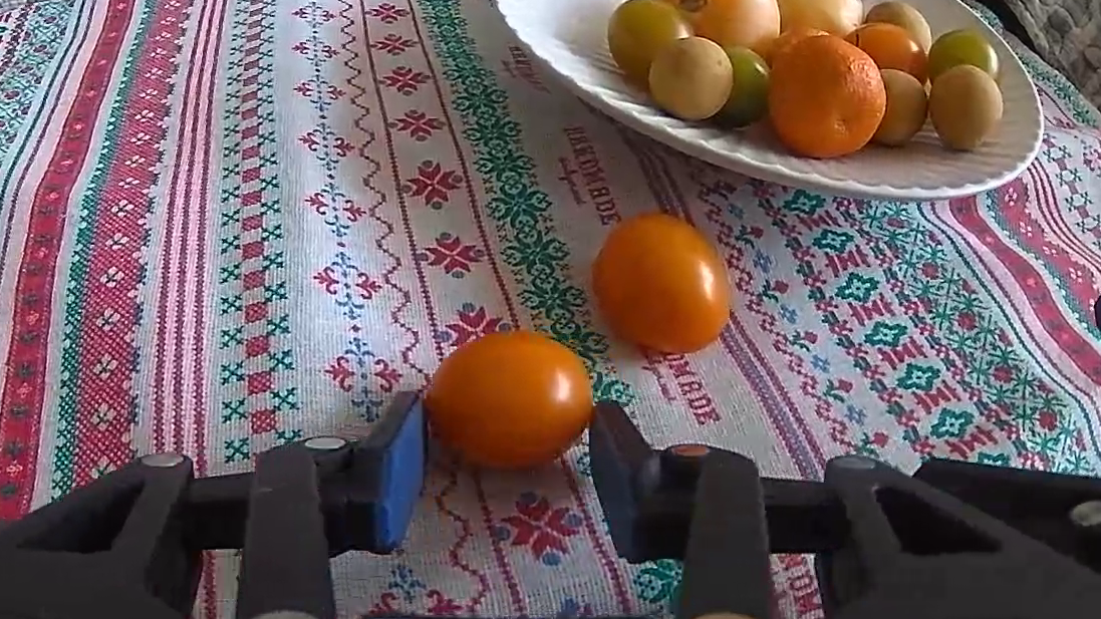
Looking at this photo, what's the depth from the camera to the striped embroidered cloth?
21.1 cm
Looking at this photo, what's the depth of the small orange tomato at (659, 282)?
18.0 cm
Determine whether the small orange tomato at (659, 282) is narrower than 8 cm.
yes
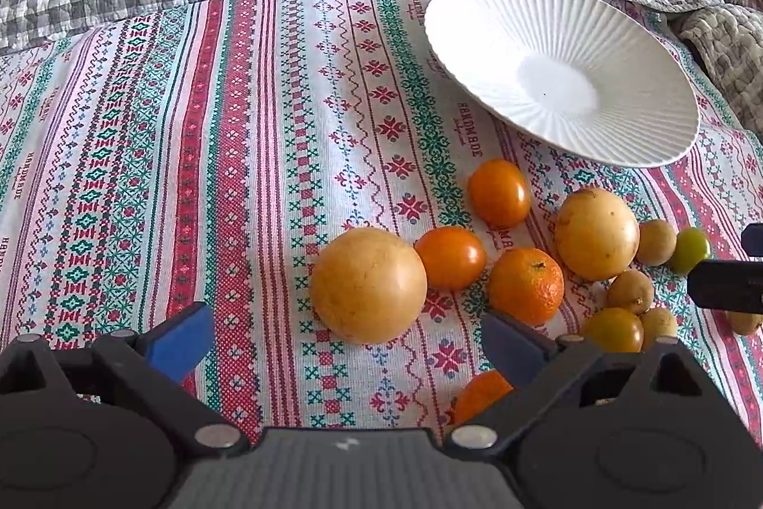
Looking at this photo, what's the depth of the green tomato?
19.5 cm
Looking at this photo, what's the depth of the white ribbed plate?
30.2 cm
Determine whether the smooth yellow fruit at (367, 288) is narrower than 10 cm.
yes
